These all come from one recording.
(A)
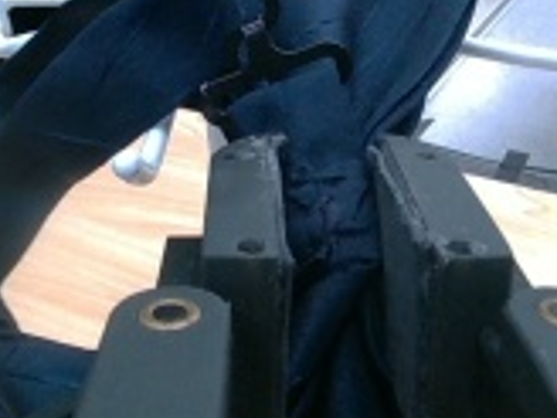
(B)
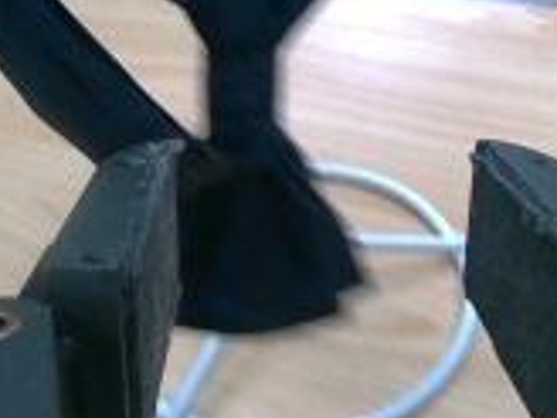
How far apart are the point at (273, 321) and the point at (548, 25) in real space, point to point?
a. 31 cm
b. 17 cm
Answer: a.
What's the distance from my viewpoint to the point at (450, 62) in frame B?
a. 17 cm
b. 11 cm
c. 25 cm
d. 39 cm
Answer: d.
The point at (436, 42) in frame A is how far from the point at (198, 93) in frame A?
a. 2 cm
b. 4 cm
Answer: b.
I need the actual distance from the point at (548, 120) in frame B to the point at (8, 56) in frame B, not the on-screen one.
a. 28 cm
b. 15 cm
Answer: a.
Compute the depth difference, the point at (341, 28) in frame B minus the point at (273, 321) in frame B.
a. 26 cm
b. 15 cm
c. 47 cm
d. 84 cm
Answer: a.
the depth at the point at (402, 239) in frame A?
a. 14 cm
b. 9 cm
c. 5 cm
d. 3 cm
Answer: b.
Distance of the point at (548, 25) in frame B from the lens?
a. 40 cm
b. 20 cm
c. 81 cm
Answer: a.
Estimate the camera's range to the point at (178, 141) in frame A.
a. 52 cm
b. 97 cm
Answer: a.
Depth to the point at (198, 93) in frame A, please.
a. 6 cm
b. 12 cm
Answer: b.
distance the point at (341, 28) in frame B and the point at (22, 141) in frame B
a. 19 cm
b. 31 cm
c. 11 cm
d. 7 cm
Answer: a.
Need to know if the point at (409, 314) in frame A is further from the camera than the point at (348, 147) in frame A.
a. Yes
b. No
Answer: b.
